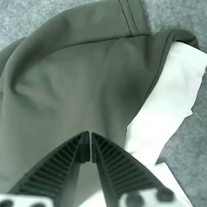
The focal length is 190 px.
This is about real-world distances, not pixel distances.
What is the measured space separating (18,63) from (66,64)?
0.137ft

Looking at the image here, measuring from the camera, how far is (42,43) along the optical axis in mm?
182

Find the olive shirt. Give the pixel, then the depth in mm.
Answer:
(48, 85), 171 mm

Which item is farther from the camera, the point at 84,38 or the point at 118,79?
the point at 84,38

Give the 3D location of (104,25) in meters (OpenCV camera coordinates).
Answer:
(0.001, -0.077, 0.194)

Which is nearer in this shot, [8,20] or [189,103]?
[189,103]

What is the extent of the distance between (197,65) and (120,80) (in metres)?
0.076

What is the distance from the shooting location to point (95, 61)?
0.167 m

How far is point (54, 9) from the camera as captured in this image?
21.0 centimetres

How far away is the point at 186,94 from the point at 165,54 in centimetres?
4.4

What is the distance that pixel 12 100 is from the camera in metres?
0.165

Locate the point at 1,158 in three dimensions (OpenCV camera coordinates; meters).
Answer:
(-0.091, 0.049, 0.174)

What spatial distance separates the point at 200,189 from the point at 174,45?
15.6cm

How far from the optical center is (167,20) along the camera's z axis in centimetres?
20.1

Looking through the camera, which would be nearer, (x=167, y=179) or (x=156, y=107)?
(x=156, y=107)

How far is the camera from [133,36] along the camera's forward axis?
194 mm

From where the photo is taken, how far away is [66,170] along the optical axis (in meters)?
0.094

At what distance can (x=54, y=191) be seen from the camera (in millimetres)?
81

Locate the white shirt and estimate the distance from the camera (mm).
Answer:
[170,98], 182 mm
